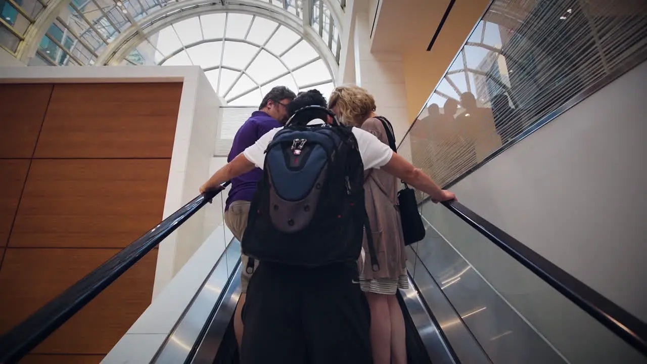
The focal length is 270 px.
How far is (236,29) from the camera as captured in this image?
1477 centimetres

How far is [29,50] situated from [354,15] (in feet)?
37.6

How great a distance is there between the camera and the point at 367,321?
3.40 ft

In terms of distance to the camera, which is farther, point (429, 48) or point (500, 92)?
point (429, 48)

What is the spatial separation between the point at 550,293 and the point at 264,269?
1286mm

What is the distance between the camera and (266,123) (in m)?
1.77

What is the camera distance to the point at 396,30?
539 centimetres

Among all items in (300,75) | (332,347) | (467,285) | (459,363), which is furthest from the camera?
(300,75)

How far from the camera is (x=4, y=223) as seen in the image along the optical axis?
458cm

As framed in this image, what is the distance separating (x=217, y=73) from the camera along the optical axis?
1389 cm

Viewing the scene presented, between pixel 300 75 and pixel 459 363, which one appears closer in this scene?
pixel 459 363

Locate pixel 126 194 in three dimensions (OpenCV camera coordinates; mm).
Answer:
(-3391, 222, 4719)

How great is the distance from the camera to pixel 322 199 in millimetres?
947

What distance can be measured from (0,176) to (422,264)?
23.0 ft

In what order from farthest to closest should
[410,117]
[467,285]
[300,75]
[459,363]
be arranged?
[300,75] → [410,117] → [467,285] → [459,363]

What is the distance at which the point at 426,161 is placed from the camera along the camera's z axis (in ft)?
10.4

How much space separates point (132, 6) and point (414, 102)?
1466cm

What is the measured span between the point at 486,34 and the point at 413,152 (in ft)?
4.97

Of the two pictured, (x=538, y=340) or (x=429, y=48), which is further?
(x=429, y=48)

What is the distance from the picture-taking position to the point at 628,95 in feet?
3.99

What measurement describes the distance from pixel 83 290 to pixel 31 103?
6.61 m

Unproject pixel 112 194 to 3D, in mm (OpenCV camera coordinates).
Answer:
(-3626, 213, 4719)

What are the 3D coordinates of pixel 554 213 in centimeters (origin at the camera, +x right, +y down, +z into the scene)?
(131, 18, 155)
